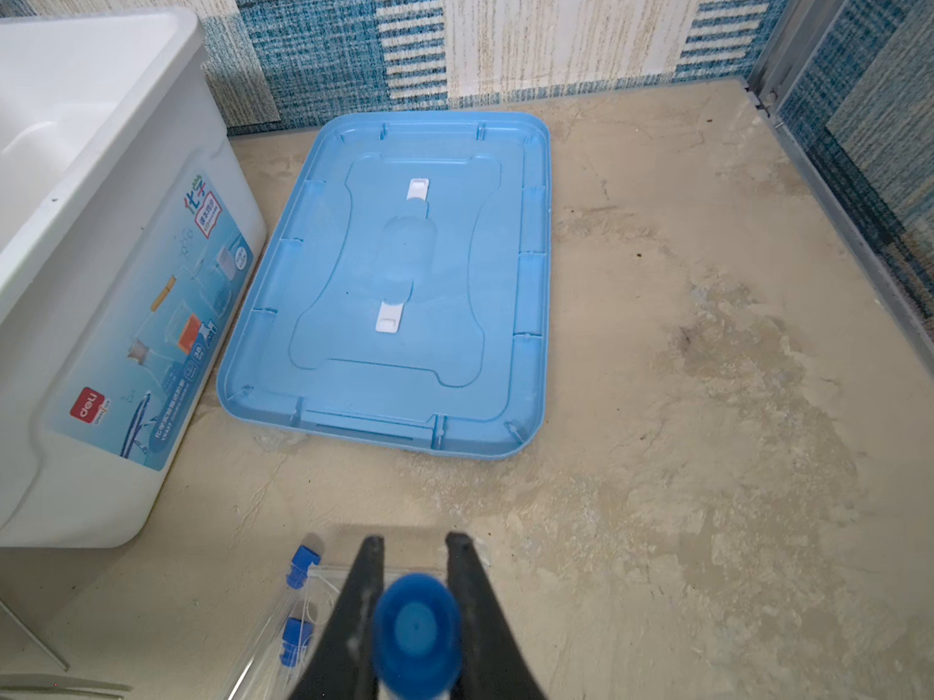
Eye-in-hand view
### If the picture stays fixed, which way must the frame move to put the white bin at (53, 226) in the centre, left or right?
left

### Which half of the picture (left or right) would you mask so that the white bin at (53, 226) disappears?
left

